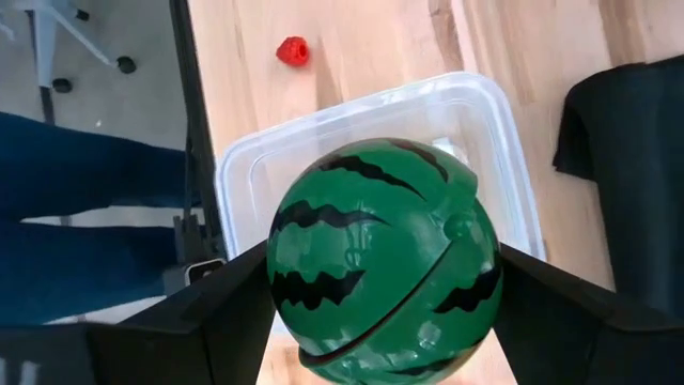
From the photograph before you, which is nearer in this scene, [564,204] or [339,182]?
[339,182]

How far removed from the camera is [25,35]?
1620mm

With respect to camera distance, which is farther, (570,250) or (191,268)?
(191,268)

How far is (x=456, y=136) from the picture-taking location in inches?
9.82

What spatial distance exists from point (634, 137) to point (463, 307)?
0.640 feet

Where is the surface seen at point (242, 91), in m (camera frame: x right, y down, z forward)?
(-0.094, -0.089, 0.305)

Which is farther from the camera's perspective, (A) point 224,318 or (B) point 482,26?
(B) point 482,26

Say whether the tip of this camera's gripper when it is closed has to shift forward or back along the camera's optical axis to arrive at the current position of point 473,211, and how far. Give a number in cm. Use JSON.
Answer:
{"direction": "back", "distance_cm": 3.7}

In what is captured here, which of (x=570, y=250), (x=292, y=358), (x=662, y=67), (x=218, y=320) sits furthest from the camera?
(x=292, y=358)

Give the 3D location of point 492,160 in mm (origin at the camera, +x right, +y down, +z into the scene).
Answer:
(100, -22, 242)

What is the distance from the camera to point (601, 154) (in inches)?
7.98

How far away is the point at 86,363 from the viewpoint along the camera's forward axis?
0.037 meters

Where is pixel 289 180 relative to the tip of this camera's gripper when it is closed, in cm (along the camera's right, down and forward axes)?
(-6.0, -2.9, 18.1)

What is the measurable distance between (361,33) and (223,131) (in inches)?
5.75

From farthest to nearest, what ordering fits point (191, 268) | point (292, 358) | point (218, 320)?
point (292, 358) > point (191, 268) > point (218, 320)

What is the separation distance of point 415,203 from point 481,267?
0.019 m

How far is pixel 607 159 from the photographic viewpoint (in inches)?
7.93

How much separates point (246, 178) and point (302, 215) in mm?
165

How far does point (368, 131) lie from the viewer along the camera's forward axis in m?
0.268

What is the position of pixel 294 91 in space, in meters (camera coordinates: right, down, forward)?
(-0.045, -0.085, 0.289)

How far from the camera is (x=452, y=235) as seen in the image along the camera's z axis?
68 millimetres

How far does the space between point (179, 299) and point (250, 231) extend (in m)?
0.159

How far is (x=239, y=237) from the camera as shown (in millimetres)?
214

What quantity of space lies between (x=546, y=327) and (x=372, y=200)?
0.148ft

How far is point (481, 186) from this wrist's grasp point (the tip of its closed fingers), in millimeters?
161

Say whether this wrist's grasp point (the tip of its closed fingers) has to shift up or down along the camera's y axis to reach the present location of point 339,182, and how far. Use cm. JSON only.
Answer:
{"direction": "up", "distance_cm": 2.1}

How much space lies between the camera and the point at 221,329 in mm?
66
